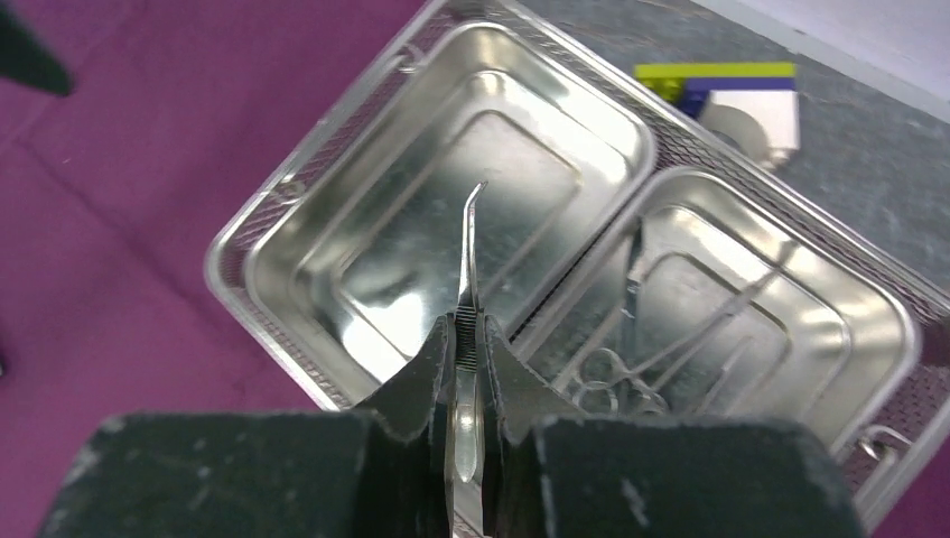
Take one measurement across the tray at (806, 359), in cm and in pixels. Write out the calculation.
True size ≈ 16.0 cm
Edges: (590, 252), (856, 429)
Apparent size = sqrt((856 - 590)^2 + (429 - 252)^2) = 320 px
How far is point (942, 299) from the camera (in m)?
0.24
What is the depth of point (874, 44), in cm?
32.2
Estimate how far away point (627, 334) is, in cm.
30.3
